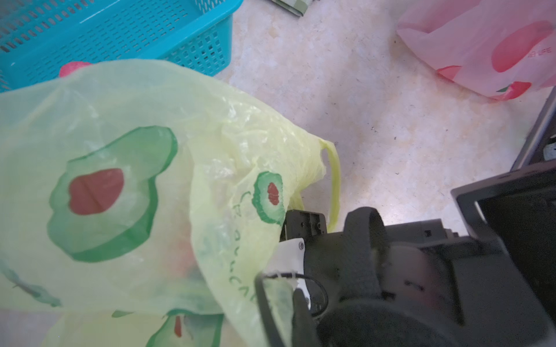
**Question:** Give the depth of the spot at (263,59) relative to the camera. Answer in a sentence.
**Answer:** The z-distance from the camera to the spot at (263,59) is 30.7 cm.

**Question:** Range to the spot at (398,144)? Answer in a sentence.
**Answer:** The camera sees the spot at (398,144) at a depth of 29.5 cm.

**Question:** How far back from the lens is the spot at (317,57)? Answer in a sentence.
**Answer:** In this image, the depth of the spot at (317,57) is roughly 31.1 cm.

